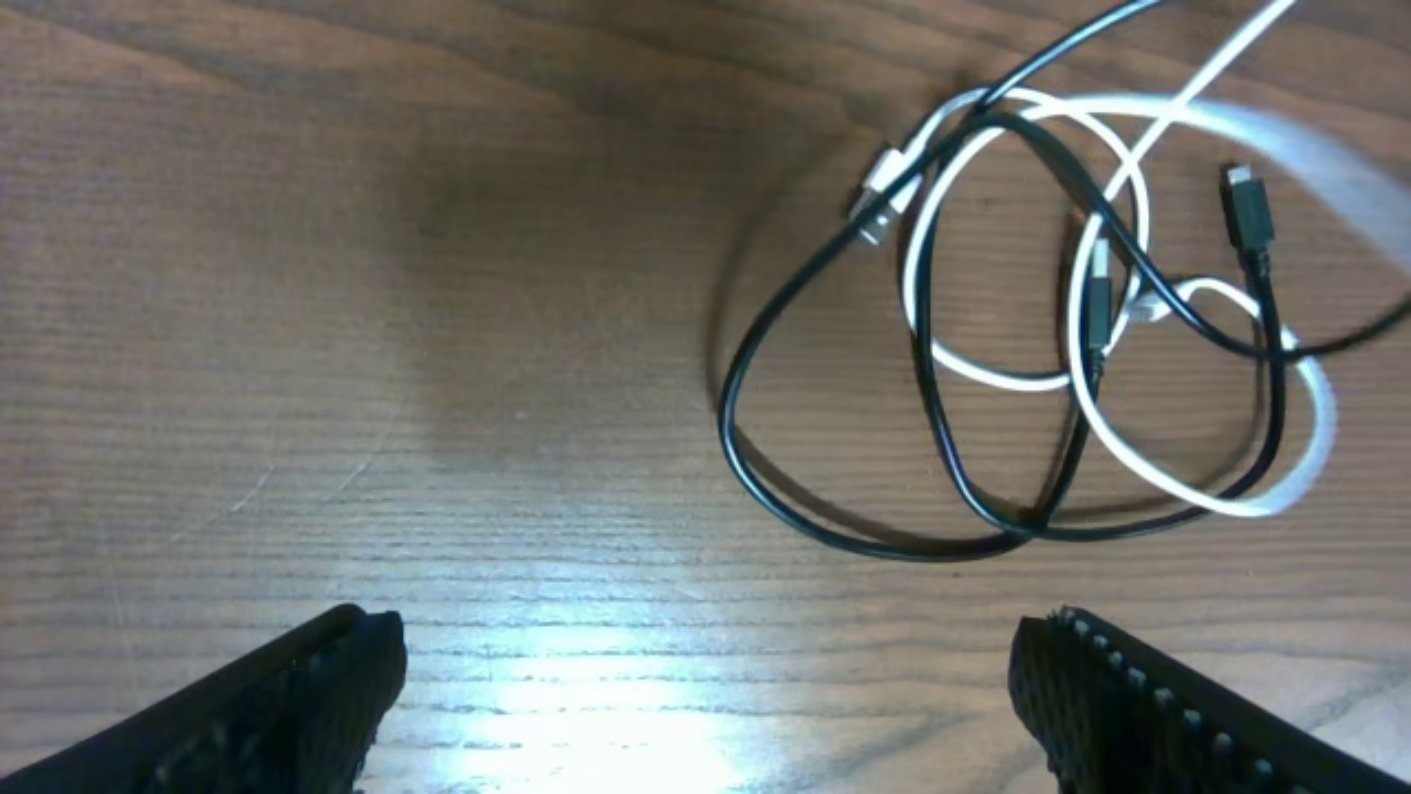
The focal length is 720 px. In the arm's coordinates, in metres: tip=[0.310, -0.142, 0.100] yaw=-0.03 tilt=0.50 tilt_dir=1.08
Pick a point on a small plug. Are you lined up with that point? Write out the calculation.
Small plug: at (894, 162)
Spot straight below the gripper: (613, 513)
Error right in the image ≈ 0.081 m
Error up in the image ≈ 0.104 m
Image right, in the arm's axes = (cos(yaw), sin(yaw)) = (cos(-0.03), sin(-0.03)) = (1.000, -0.030)
Image up, in the arm's axes = (-sin(yaw), cos(yaw)) = (0.030, 1.000)
Move = error right · image right + error up · image up = 0.081 · (1.000, -0.030) + 0.104 · (0.030, 1.000) = (0.084, 0.102) m
Goal = tip + move = (0.310, -0.142) + (0.084, 0.102) = (0.394, -0.040) m
Length of the move = √(0.084² + 0.102²) = 0.132 m
Lined up (within 0.02 m)? 0.132 ≥ 0.02, so no
